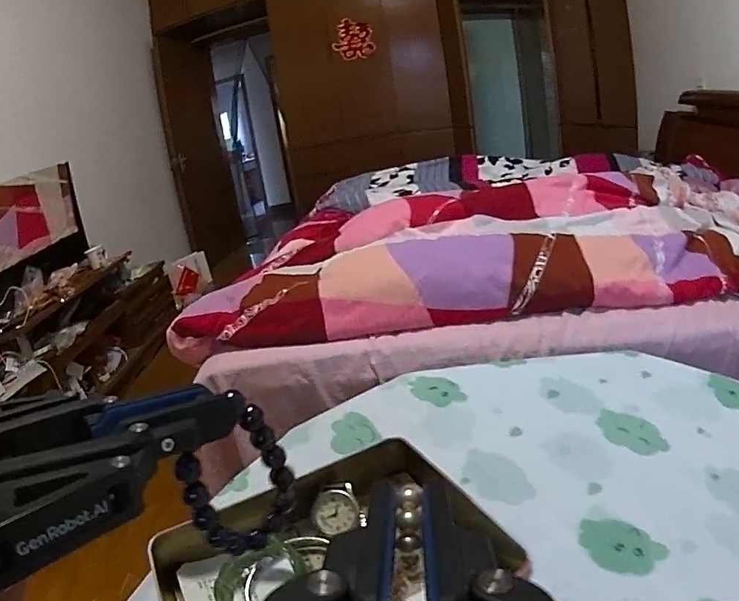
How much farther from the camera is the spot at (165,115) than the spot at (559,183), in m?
1.85 m
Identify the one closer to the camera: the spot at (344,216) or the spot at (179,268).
The spot at (344,216)
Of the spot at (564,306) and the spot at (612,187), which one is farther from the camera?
The spot at (612,187)
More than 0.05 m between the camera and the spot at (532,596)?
Yes
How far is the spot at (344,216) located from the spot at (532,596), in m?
1.58 m
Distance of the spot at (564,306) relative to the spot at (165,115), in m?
3.30 m
